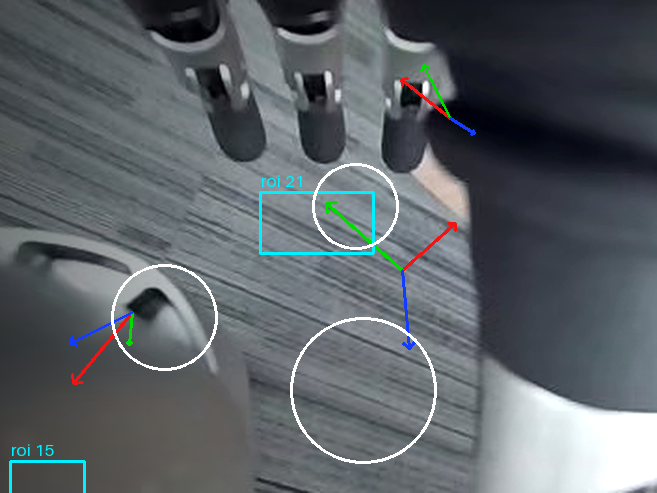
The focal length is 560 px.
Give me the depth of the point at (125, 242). 570 mm
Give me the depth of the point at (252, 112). 163 mm
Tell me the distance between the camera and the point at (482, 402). 62 mm
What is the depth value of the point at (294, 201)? 645 mm
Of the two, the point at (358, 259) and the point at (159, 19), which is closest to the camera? the point at (159, 19)
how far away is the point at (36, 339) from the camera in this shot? 107 mm
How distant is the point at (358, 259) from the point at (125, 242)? 246 mm
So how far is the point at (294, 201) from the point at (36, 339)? 542 mm
